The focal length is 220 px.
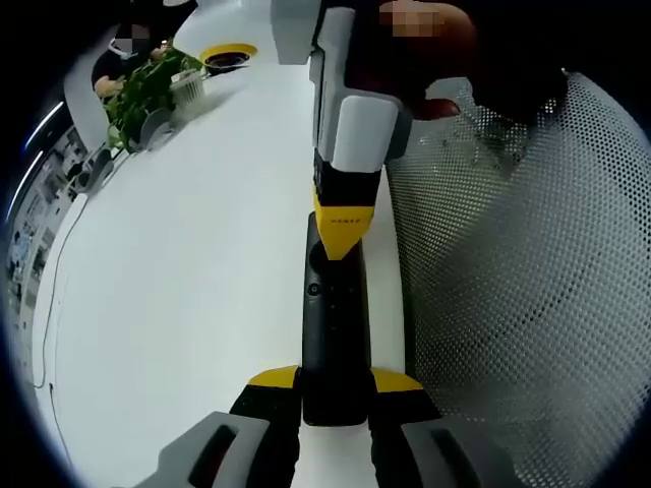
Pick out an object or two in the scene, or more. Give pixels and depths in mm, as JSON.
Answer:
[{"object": "slim black plastic remote control", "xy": [334, 325], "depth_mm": 116}, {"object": "white table", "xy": [183, 305], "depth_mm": 143}]

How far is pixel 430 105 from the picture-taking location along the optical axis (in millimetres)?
88

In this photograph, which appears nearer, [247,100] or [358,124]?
[358,124]

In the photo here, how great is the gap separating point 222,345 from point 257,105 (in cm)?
44.6

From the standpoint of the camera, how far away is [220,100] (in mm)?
411

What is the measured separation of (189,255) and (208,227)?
0.033 m

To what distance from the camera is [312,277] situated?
5.12 inches

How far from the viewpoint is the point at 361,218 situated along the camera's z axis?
0.102m

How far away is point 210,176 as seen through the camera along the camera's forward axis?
22.1 cm

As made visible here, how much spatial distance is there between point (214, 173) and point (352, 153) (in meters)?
0.232

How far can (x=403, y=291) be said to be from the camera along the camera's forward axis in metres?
0.153

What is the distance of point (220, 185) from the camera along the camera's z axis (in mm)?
210

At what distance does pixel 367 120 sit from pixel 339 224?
53 millimetres

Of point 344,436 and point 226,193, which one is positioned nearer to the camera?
point 344,436

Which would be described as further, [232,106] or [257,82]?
[257,82]

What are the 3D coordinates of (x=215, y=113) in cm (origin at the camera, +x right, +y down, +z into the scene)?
(-27.8, -33.8, 35.0)

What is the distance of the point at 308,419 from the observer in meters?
0.096

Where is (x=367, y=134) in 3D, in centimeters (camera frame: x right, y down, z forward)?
(1.1, -4.3, 6.4)
